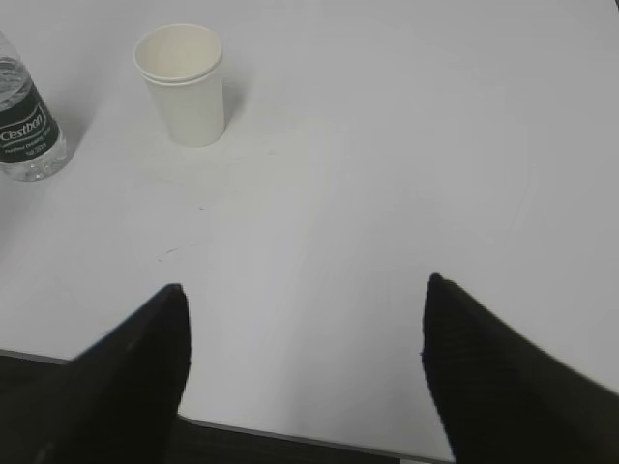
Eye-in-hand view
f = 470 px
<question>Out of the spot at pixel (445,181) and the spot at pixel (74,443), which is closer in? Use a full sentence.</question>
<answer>Between the spot at pixel (74,443) and the spot at pixel (445,181), the nearer to the camera turns out to be the spot at pixel (74,443).</answer>
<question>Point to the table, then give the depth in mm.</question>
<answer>(406,145), 451mm</answer>
